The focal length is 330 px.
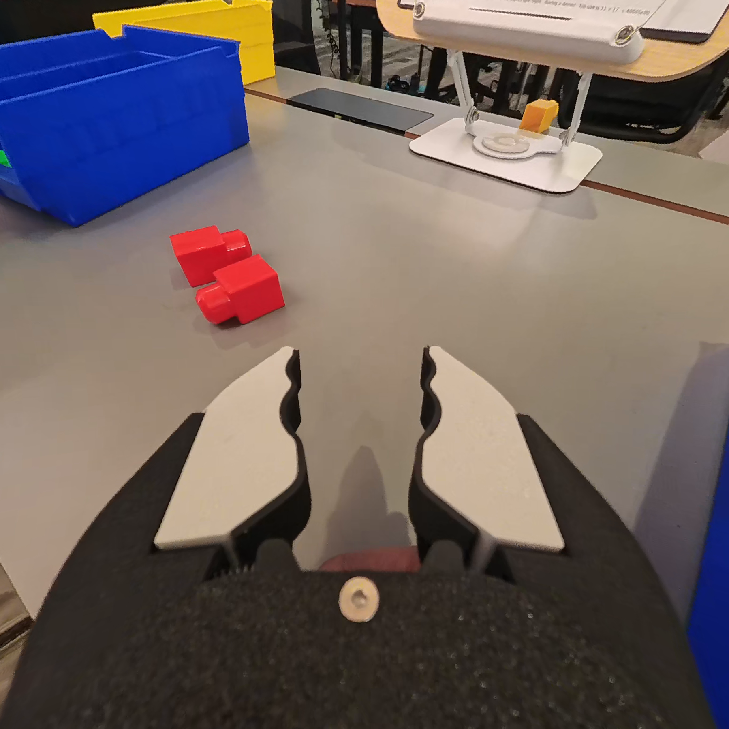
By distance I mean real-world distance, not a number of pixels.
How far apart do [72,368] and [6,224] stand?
25.0 centimetres

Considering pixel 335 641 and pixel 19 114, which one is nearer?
pixel 335 641

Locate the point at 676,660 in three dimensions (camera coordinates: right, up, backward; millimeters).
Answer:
(44, -42, -45)

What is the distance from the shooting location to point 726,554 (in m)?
0.142

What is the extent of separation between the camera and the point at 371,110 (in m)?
0.569

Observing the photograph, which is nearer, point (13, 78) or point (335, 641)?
point (335, 641)

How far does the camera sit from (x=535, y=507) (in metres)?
0.066

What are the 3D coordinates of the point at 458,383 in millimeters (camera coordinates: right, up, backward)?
(30, -7, -103)

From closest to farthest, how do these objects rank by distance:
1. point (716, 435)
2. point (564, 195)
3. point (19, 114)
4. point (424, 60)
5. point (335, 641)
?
1. point (335, 641)
2. point (716, 435)
3. point (19, 114)
4. point (564, 195)
5. point (424, 60)

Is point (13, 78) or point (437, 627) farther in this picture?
point (13, 78)

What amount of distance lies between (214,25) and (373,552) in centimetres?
80.9

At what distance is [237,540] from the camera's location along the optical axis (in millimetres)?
61

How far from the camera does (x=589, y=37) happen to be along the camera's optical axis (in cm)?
27.8

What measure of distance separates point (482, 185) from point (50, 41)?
1.800 ft

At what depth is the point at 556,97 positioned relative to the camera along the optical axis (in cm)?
146.9

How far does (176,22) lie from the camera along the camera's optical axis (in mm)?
515

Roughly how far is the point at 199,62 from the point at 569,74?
1.687 m

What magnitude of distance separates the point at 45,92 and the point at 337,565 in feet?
1.379

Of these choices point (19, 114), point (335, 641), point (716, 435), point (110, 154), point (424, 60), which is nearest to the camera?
point (335, 641)

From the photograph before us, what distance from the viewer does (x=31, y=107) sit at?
269 millimetres

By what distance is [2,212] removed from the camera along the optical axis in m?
0.354

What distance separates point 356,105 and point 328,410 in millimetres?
614

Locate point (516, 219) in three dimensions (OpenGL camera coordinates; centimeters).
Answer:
(16.0, 15.2, -35.2)
